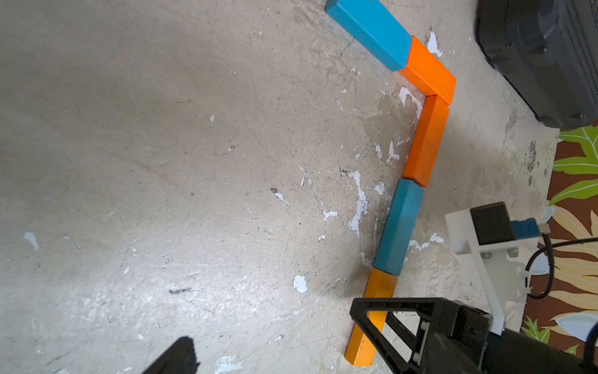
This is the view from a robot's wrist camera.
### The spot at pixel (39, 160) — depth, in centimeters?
Approximately 13.5 centimeters.

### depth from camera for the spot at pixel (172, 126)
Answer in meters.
Approximately 0.165 meters.

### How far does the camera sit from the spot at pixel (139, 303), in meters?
Approximately 0.162 meters.

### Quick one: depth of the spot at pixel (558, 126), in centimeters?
Approximately 50.7 centimeters.

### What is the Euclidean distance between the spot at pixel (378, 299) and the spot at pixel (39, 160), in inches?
Approximately 9.0 inches.

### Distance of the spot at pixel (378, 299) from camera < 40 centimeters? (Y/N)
Y.

